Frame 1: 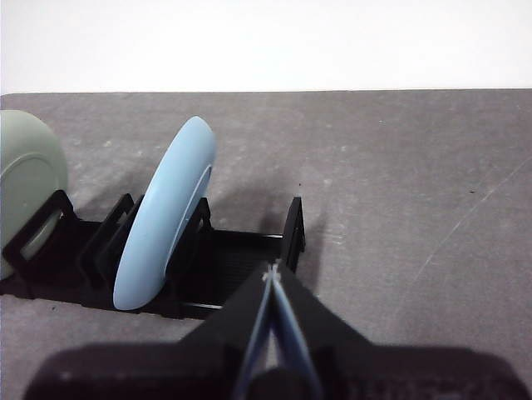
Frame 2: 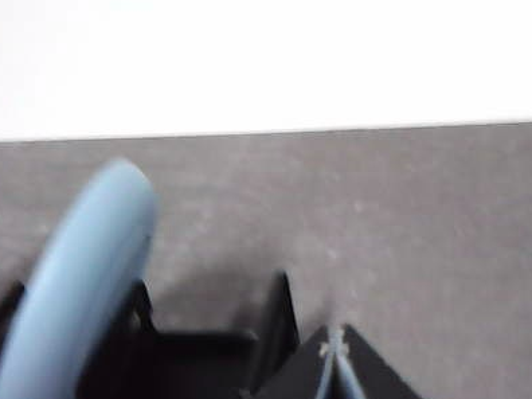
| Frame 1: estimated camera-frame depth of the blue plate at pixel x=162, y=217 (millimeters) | 291 |
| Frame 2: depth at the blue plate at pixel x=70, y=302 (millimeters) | 332 |
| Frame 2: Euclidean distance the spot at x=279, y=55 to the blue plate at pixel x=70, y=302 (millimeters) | 526 |
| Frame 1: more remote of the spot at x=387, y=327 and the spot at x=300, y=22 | spot at x=300, y=22 |
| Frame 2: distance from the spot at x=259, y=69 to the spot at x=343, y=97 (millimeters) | 116 |
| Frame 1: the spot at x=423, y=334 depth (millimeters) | 356 |
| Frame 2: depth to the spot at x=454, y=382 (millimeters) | 425 |
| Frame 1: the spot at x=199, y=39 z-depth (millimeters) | 739 |
